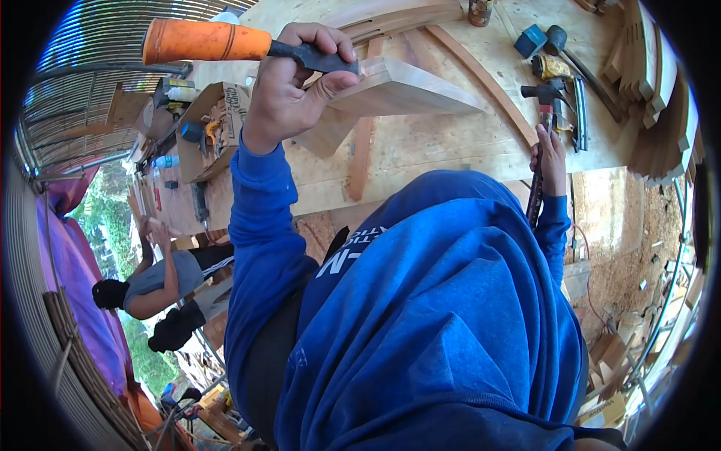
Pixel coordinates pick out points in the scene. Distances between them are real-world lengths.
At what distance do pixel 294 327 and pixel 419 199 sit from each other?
8.80 inches

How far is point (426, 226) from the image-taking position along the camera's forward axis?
22.7 cm

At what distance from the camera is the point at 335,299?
0.191 metres

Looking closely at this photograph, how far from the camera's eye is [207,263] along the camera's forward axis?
3.902 feet

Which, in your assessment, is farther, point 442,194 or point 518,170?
point 518,170

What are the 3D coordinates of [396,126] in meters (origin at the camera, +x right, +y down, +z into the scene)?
(0.102, -0.234, 0.563)

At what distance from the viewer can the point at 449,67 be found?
1.527 ft

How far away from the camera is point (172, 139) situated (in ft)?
3.488

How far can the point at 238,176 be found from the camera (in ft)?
0.851

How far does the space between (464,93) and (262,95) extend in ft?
1.244

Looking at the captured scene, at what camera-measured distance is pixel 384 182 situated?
613 millimetres

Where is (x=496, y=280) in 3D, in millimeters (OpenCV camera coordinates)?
(118, 54, 164)

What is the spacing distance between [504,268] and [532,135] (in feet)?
1.438

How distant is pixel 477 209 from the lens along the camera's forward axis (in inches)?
10.16

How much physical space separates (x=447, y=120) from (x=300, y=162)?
17.63 inches

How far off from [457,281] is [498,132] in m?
0.470

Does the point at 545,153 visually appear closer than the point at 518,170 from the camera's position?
Yes

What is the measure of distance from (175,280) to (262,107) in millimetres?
1307

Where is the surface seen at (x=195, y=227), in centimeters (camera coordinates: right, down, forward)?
(-85.3, 5.9, 100.0)

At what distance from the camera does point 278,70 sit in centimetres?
14.2
